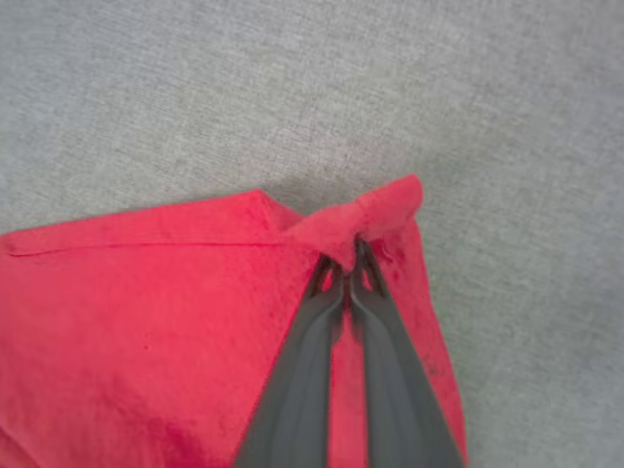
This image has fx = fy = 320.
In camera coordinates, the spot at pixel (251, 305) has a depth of 14.0 centimeters.
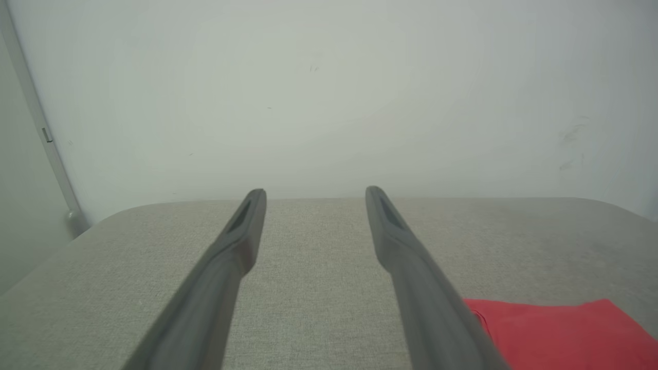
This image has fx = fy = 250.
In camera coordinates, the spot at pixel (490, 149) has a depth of 69.6 centimeters.
